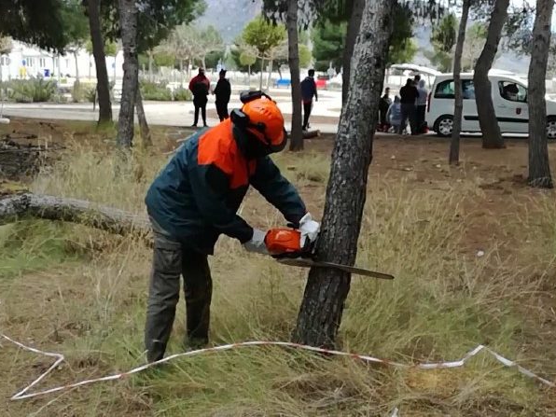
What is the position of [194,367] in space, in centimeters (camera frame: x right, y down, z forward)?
(-39, 74, 355)

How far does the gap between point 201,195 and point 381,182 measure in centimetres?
641

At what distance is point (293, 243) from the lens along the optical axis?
3.29 meters

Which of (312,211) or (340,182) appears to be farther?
(312,211)

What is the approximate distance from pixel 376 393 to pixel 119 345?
4.65 ft

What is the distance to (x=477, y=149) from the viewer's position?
1562 centimetres

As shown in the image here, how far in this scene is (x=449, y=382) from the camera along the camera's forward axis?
336 cm

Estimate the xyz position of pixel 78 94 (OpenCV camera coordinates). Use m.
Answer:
(-9.15, -5.23, 34.91)

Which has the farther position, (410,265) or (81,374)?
(410,265)

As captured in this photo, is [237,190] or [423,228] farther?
[423,228]

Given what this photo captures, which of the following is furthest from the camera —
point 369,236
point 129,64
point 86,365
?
point 129,64

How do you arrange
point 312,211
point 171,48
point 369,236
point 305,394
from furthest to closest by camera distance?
point 171,48, point 312,211, point 369,236, point 305,394

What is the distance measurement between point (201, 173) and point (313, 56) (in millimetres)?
57141

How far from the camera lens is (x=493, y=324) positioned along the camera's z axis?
13.9ft

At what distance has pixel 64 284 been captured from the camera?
17.5 ft

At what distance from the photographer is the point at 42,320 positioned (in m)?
4.64

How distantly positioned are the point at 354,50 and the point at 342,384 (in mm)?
1523

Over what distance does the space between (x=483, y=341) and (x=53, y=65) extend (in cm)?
7676

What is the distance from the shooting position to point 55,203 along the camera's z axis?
6170 millimetres

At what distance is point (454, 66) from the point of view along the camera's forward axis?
13017mm

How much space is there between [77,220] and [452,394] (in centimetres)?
380

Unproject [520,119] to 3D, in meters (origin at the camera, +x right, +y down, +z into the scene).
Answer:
(6.01, -2.20, 18.91)

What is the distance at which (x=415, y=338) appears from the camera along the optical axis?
3.77 meters
